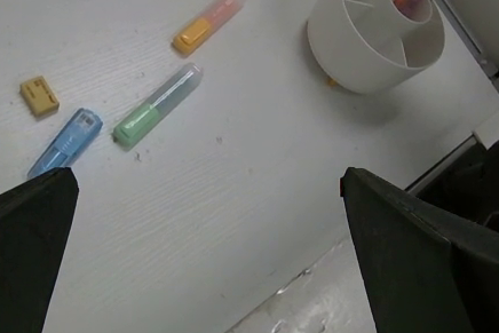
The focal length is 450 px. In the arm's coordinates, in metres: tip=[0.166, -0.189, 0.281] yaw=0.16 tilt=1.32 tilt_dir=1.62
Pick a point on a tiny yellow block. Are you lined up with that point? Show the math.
Tiny yellow block: pixel (36, 92)
Where the gripper would land if lowered straight down: (103, 266)
Gap right in the picture ≈ -0.077 m
Gap up in the picture ≈ 0.147 m
Picture right, in the arm's axes = (cos(yaw), sin(yaw)) = (cos(0.16), sin(0.16)) = (0.987, 0.159)
Picture up, in the arm's axes = (-sin(yaw), cos(yaw)) = (-0.159, 0.987)
Move = gap right × picture right + gap up × picture up = -0.077 × (0.987, 0.159) + 0.147 × (-0.159, 0.987) = (-0.099, 0.133) m
Goal = tip + move = (0.166, -0.189) + (-0.099, 0.133) = (0.067, -0.056) m
Length of the move = √((-0.099)² + 0.133²) = 0.166 m
Lined up (within 0.02 m)? 0.166 ≥ 0.02, so no
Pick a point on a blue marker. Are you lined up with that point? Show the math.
Blue marker: pixel (84, 126)
Where the gripper would land if lowered straight down: (103, 266)
Gap right in the picture ≈ -0.031 m
Gap up in the picture ≈ 0.120 m
Picture right, in the arm's axes = (cos(yaw), sin(yaw)) = (cos(0.16), sin(0.16)) = (0.987, 0.159)
Picture up, in the arm's axes = (-sin(yaw), cos(yaw)) = (-0.159, 0.987)
Move = gap right × picture right + gap up × picture up = -0.031 × (0.987, 0.159) + 0.120 × (-0.159, 0.987) = (-0.050, 0.114) m
Goal = tip + move = (0.166, -0.189) + (-0.050, 0.114) = (0.116, -0.075) m
Length of the move = √((-0.050)² + 0.114²) = 0.124 m
Lined up (within 0.02 m)? 0.124 ≥ 0.02, so no
